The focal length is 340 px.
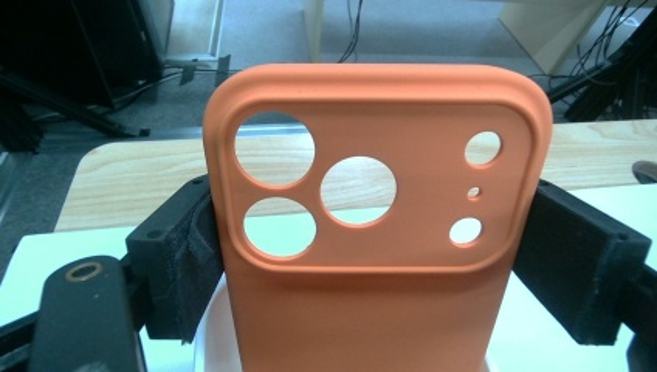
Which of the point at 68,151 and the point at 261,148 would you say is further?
the point at 68,151

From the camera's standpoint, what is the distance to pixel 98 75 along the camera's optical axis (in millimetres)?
945

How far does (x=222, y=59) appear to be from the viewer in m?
1.42

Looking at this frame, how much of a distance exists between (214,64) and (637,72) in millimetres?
1560

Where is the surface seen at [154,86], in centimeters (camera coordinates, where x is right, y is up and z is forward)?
(-66.3, 38.1, 127.2)

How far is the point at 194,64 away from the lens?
4.460 feet

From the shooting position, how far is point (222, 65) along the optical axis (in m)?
1.39

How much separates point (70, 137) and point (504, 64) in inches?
74.82

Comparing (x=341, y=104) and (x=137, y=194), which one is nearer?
(x=341, y=104)

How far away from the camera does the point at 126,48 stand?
44.27 inches

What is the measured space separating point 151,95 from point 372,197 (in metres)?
1.23

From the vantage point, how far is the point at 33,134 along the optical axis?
1015mm

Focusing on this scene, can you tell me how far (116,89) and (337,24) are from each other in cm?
108.8

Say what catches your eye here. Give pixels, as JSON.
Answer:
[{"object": "orange phone case", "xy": [380, 225]}]

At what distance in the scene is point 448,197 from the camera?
75mm

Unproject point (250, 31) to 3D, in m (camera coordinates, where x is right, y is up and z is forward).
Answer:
(-0.367, 0.723, 1.569)

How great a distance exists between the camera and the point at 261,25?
5.276 feet

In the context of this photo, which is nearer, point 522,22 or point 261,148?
point 261,148
